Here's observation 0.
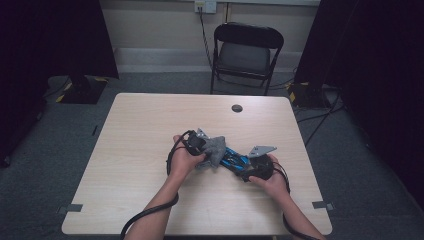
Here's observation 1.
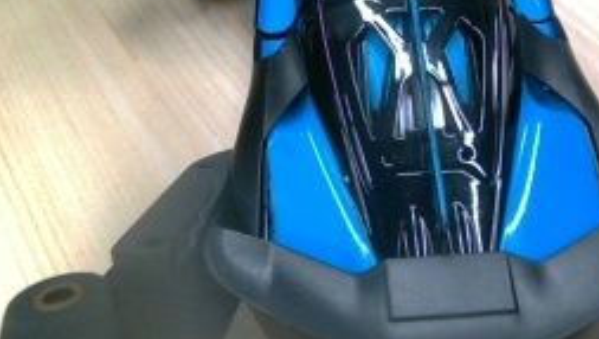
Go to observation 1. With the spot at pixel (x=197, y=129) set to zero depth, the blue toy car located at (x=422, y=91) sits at -4.0 centimeters.
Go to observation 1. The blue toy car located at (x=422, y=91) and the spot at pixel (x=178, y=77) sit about 7.1 centimeters from each other.
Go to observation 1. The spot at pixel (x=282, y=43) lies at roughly 10.0 centimeters from the camera.
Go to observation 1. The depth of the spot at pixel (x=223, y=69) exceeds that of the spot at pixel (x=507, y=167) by 5.3 centimeters.
